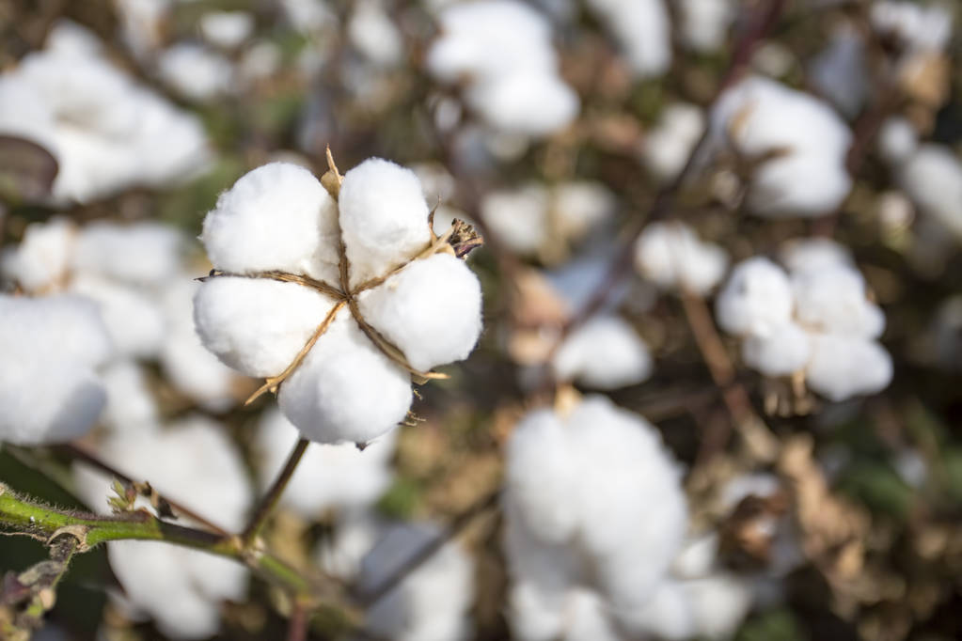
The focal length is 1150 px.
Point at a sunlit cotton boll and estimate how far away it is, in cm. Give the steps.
Location: (785, 147)
Endpoints: (734, 86), (835, 208)
Apparent size = sqrt((835 - 734)^2 + (208 - 86)^2) = 158 px
Real size ≈ 6.2 cm
Depth = focal length * real size / apparent size = 1150 * 6.2 / 158 = 45.1 cm
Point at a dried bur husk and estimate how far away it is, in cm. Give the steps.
Location: (349, 295)
Endpoints: (245, 400), (461, 220)
Apparent size = sqrt((461 - 245)^2 + (400 - 220)^2) = 281 px
Real size ≈ 6.0 cm
Depth = focal length * real size / apparent size = 1150 * 6.0 / 281 = 24.6 cm
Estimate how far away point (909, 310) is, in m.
0.56
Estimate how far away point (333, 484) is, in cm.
47.3
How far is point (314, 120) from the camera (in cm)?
61.9
